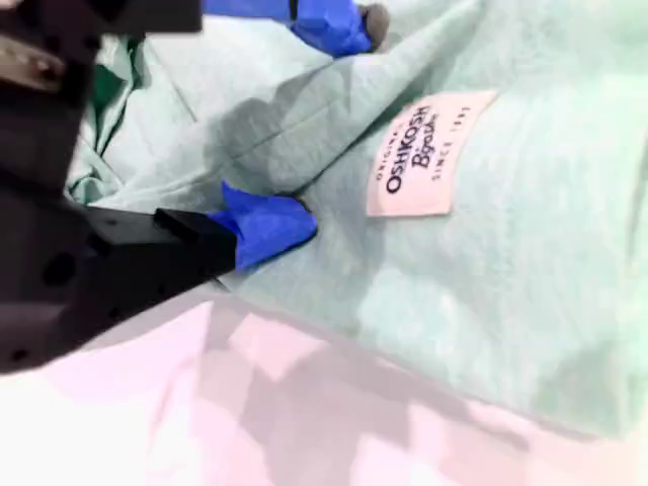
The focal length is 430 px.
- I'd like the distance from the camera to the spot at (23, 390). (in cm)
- 20 cm
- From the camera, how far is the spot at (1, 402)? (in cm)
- 21 cm
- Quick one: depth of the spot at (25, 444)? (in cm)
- 19 cm
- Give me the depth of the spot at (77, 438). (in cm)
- 17 cm
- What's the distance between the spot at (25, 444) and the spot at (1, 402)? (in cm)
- 3 cm
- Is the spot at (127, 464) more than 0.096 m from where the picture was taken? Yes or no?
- yes
